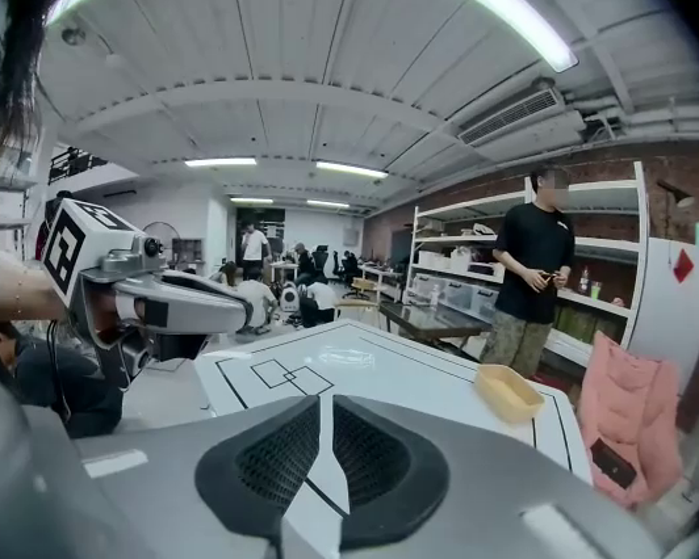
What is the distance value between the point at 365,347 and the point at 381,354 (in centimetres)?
5.8

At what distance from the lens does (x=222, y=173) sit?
4102 mm

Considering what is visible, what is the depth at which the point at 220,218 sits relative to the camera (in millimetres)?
5025

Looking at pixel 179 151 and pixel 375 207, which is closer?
pixel 179 151

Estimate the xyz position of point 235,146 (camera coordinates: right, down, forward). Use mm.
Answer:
(-2012, -2513, 2955)

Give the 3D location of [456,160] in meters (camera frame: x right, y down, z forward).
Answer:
(1.980, -2.173, 3.197)

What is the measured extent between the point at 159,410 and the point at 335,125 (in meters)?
3.846

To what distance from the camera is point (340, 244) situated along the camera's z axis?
255.45 inches

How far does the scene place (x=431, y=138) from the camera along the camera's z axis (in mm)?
2687

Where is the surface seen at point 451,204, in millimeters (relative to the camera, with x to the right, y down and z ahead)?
(1971, -1461, 3577)

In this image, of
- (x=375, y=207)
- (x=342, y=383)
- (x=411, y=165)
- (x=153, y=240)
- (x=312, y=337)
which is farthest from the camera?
(x=375, y=207)

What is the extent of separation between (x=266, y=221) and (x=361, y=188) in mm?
3057

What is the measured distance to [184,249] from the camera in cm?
416.8

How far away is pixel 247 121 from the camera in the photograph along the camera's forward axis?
2.307 metres

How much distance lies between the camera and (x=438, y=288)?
188.6 cm

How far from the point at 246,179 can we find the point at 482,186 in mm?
5347

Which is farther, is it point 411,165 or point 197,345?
point 411,165

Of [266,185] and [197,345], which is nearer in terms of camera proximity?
[197,345]

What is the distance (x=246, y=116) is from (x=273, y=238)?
401.1cm

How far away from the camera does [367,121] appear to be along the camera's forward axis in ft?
8.077

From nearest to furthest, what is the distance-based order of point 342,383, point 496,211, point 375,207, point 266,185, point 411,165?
1. point 342,383
2. point 496,211
3. point 411,165
4. point 266,185
5. point 375,207

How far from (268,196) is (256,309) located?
453.8cm

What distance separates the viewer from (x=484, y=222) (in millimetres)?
2796
